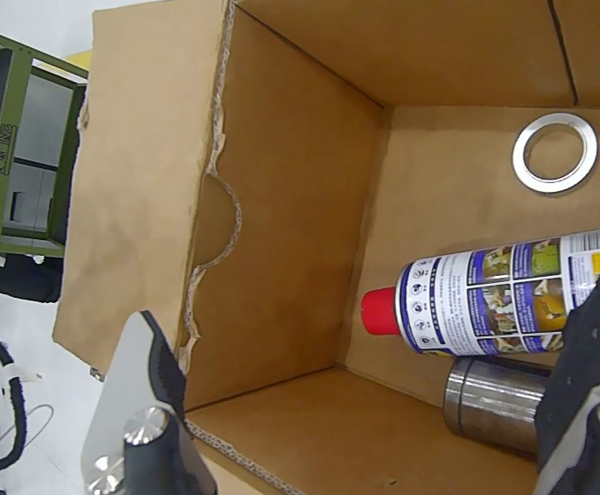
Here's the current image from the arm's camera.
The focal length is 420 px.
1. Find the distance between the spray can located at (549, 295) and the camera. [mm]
About 191 mm.
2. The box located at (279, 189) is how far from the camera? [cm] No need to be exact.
It's 27 cm away.
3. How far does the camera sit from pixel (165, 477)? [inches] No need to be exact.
Maybe 3 in.
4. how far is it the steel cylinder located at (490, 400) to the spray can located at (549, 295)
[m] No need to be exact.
They're about 0.07 m apart.
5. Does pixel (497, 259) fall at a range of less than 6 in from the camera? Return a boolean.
False
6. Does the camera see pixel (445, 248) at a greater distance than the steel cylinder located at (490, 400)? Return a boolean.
True
